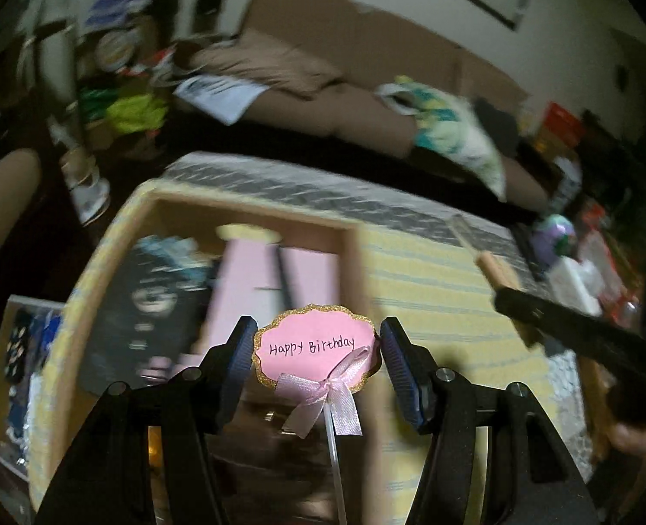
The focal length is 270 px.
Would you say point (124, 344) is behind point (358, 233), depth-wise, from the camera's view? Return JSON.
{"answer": false}

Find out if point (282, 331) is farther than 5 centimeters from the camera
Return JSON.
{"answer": true}

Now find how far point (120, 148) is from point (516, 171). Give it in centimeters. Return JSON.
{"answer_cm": 204.1}

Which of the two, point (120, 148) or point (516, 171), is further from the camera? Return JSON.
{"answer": "point (516, 171)"}

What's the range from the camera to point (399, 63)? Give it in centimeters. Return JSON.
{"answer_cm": 108.5}

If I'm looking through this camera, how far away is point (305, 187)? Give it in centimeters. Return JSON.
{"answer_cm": 45.5}

